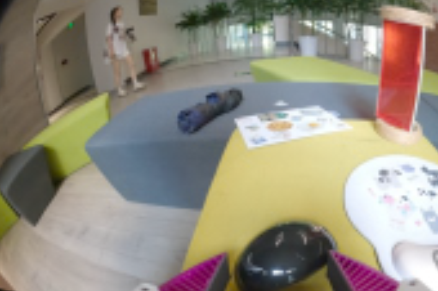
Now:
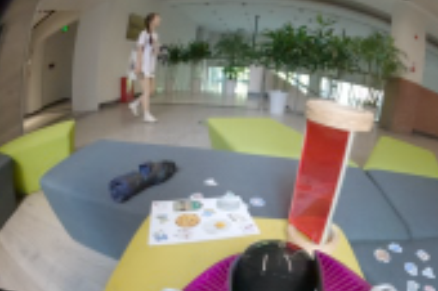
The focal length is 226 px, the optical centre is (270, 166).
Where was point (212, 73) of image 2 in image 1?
[234, 30]
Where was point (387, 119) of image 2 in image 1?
hidden
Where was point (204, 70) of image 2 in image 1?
[226, 29]
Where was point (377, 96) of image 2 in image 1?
hidden
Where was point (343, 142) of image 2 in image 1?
[418, 37]
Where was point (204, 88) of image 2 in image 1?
[230, 46]
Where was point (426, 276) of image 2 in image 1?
out of view
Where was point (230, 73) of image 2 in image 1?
[253, 27]
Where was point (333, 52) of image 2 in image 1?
out of view
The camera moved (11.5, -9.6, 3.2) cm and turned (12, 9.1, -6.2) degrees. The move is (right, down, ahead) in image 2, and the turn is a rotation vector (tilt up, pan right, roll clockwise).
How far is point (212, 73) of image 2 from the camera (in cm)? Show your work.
Same point in image 1: (234, 30)
Lens distortion: too large to triangulate
Depth by eye ≈ 558.4 cm
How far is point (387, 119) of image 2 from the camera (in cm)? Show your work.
Same point in image 1: hidden, so can't triangulate
Depth by eye ≈ 439.6 cm
